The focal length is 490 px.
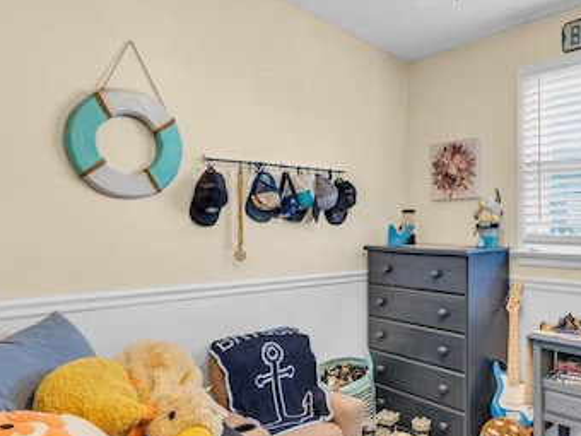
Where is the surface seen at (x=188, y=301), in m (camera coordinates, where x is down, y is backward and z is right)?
(0.40, -2.44, -0.46)

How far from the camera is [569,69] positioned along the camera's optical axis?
241 cm

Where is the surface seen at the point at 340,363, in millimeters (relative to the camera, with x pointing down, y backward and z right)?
(848, -2823, 310)

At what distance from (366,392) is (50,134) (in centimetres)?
200

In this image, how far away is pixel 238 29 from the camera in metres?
2.60

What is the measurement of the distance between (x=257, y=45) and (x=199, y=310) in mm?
1403

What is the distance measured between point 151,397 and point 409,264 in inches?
64.9

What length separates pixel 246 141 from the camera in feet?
8.67

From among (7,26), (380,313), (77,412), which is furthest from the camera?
(380,313)

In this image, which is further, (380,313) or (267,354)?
(380,313)

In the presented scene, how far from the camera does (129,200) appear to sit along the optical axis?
2.30 metres

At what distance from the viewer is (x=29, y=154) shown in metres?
2.09

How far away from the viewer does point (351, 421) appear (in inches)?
90.7

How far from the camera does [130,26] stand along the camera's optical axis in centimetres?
229

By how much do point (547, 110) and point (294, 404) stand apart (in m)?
2.05

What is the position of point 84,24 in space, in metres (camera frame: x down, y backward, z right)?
(-0.79, -2.19, -0.82)

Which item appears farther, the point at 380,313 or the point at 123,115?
the point at 380,313

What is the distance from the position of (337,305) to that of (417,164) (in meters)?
1.12

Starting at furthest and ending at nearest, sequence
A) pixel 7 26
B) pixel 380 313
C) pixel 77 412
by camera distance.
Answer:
1. pixel 380 313
2. pixel 7 26
3. pixel 77 412

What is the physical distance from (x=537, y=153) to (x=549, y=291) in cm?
78

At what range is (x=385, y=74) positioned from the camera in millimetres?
3266

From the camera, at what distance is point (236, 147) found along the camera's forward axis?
8.53 ft

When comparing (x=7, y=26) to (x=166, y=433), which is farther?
(x=7, y=26)
